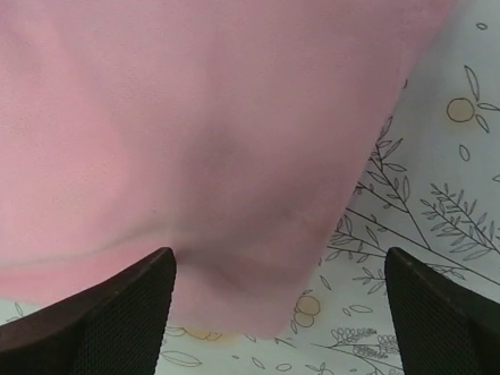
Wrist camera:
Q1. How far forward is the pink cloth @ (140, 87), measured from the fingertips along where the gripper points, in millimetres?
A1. 43 mm from the fingertips.

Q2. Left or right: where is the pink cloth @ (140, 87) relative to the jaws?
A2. I'd say left.

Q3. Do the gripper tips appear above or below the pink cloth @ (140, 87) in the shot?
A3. The gripper tips appear below the pink cloth @ (140, 87) in the shot.

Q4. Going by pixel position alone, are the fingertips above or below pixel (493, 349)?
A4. The fingertips appear above pixel (493, 349) in the image.

